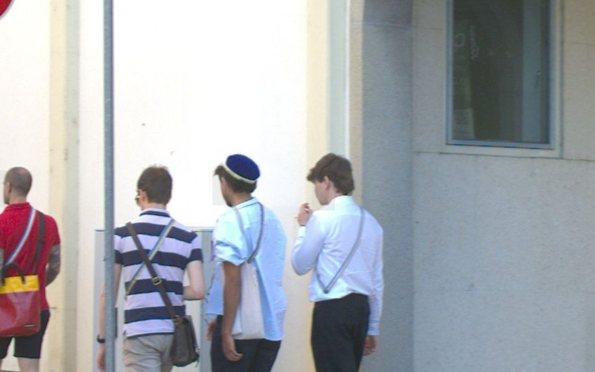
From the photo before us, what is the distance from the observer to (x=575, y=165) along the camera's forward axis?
14.4 m

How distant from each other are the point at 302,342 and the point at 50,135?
4.39 m

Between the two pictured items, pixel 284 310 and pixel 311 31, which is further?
pixel 311 31

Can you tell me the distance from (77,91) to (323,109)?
2585mm

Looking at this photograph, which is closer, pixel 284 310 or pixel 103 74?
pixel 284 310

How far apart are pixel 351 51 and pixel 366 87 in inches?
9.1

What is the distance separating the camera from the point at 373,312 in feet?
38.6

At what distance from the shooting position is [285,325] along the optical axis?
11418mm

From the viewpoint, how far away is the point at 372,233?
1179cm

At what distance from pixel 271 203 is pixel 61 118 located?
4073 mm

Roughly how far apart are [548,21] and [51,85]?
11.7 ft

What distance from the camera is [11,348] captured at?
13.7 metres

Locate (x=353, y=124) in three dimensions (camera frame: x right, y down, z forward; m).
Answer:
(0.33, -0.36, 12.68)

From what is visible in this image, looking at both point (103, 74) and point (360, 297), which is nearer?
point (360, 297)

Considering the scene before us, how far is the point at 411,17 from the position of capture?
12717 mm

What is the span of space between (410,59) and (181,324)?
7.96 ft

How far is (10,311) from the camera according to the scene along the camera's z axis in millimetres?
13521

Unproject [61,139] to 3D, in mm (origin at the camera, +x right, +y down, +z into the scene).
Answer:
(-1685, -325, 15273)

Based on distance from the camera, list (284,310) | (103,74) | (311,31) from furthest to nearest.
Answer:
(103,74)
(311,31)
(284,310)

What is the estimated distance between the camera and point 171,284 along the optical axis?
11.3 meters

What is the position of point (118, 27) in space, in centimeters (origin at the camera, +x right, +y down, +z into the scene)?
(-122, -108, 1468)

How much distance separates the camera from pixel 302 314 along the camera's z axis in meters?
11.5

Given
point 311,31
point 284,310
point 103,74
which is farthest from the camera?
point 103,74
